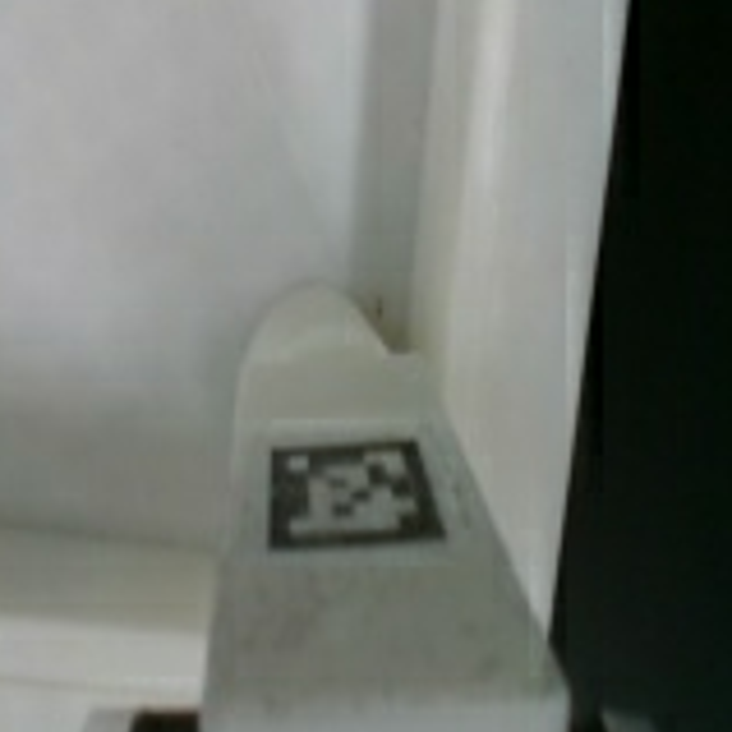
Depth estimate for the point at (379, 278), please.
154 mm.
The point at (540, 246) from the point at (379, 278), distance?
35 mm.
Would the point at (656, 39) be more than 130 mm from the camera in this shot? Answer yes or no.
Yes.
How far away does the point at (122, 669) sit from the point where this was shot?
127 mm.
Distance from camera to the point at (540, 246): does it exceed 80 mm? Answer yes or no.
Yes.
